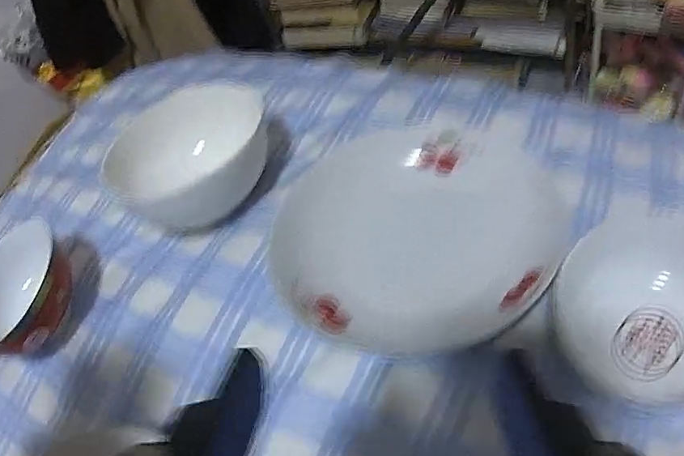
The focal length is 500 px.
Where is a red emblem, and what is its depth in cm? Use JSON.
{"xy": [526, 283], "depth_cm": 27.7}
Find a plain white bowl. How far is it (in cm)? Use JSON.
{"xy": [189, 159], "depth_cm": 40.1}
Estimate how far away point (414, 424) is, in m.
0.252
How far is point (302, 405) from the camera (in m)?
0.269
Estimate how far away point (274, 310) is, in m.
0.307
